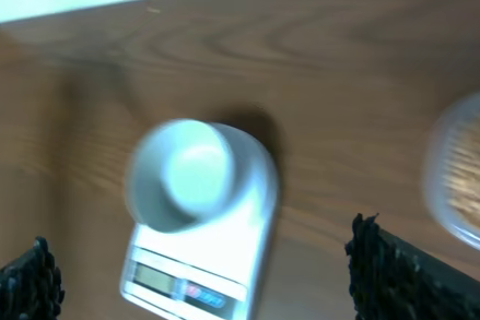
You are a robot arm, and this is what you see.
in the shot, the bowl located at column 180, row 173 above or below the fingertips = Above.
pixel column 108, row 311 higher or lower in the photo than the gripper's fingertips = Lower.
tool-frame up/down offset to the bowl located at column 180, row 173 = 13.6 centimetres down.
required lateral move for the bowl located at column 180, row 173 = Left.
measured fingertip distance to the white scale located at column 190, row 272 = 30.6 centimetres.
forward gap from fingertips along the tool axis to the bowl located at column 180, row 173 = 28.4 centimetres.
